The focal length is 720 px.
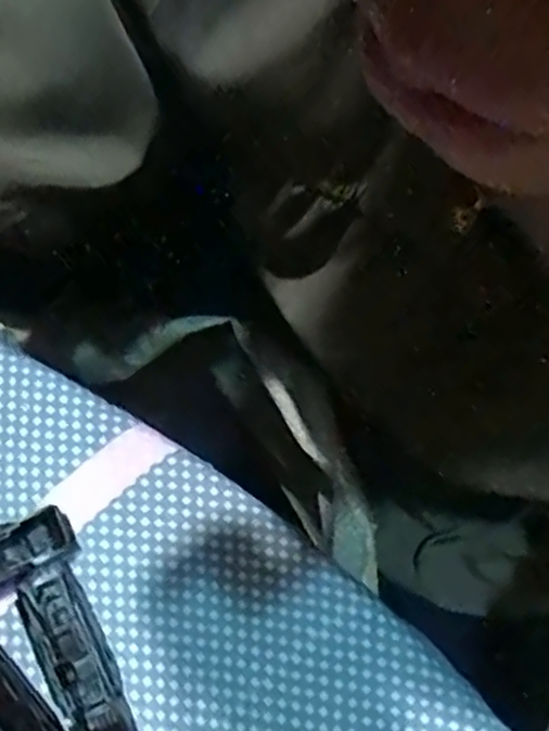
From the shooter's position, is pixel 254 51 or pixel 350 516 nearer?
pixel 254 51

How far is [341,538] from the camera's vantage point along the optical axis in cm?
45.9

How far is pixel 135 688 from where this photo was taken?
256mm

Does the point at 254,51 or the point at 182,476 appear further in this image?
the point at 182,476

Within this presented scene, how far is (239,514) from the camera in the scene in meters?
0.27

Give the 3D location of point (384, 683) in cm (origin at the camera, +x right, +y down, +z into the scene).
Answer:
(4.0, 11.5, 25.7)

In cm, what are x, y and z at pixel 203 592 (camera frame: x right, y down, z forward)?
(-2.7, 8.5, 26.5)

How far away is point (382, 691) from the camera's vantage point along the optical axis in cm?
25.6

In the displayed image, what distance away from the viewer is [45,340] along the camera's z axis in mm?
531

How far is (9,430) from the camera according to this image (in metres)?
0.28

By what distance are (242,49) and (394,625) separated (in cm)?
20.9

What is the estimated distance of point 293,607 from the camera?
264mm

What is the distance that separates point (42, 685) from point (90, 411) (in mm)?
104

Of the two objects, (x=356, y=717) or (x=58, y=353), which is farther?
(x=58, y=353)

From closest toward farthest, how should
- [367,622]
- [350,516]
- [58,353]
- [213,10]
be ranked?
[213,10] → [367,622] → [350,516] → [58,353]

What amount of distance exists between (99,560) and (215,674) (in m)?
0.06

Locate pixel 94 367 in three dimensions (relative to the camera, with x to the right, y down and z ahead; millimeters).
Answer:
(-138, 2, 548)

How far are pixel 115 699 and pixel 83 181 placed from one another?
197 mm

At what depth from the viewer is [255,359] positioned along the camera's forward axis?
501 millimetres

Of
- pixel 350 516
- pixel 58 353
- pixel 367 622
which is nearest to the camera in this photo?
pixel 367 622

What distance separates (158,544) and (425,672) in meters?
0.11

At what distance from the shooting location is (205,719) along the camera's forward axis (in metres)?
0.25
